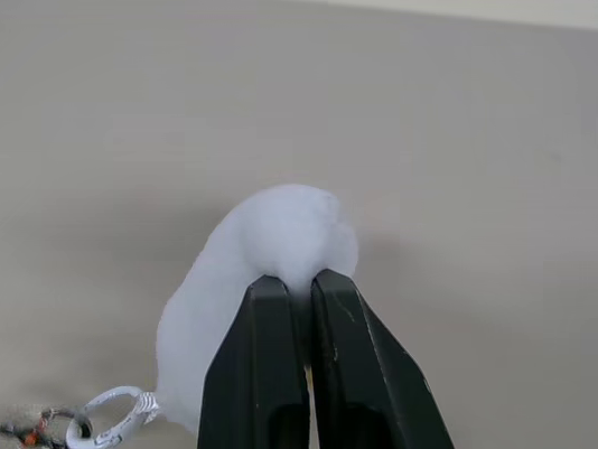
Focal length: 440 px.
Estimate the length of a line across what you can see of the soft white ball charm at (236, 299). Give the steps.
True size ≈ 6.4 cm
Opposite edges: (158, 378), (336, 198)
Size in pixels = √((336 - 158)² + (378 - 198)²) = 253 px
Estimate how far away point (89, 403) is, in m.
0.128
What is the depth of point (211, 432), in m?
0.062
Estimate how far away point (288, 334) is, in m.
0.071
